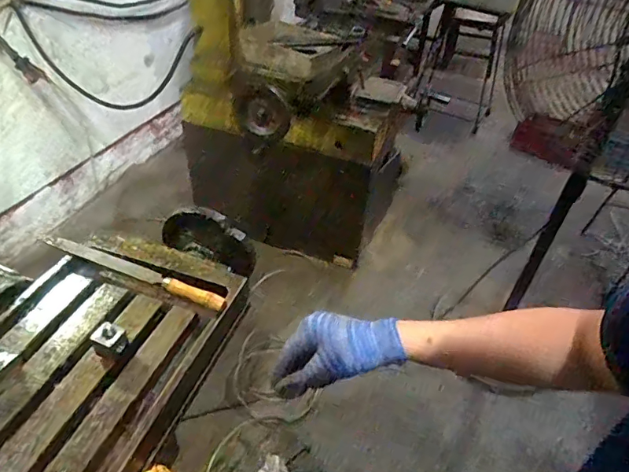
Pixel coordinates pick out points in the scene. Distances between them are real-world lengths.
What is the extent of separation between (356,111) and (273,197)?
0.65 m

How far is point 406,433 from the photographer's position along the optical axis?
4.513 ft

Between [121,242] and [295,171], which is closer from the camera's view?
[121,242]

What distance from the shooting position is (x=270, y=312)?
2.10 metres

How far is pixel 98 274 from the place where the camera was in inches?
24.63

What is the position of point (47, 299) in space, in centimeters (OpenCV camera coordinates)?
(-32.1, 7.6, 57.0)

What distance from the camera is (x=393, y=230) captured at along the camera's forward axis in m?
2.03

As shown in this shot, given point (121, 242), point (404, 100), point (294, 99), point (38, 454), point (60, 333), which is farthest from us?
point (404, 100)

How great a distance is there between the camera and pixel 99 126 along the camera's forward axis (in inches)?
79.17

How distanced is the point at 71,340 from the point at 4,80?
1.47 metres

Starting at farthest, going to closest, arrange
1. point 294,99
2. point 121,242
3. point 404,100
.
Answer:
point 404,100 > point 294,99 > point 121,242

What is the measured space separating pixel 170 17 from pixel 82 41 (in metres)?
0.51

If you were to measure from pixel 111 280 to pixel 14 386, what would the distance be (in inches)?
6.71

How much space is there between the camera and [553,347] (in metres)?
0.43

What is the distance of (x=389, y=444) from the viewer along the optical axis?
1384 mm

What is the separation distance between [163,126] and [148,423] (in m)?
2.20

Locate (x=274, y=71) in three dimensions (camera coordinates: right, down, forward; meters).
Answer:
(-0.102, -0.430, 1.217)

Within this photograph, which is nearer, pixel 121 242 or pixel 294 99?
pixel 121 242

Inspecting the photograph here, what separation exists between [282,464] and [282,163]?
3.820 ft

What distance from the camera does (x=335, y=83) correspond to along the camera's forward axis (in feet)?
4.59

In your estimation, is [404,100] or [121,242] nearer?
[121,242]

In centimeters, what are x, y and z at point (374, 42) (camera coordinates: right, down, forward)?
(19.2, -61.3, 146.4)

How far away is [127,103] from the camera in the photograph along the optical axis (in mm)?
2078
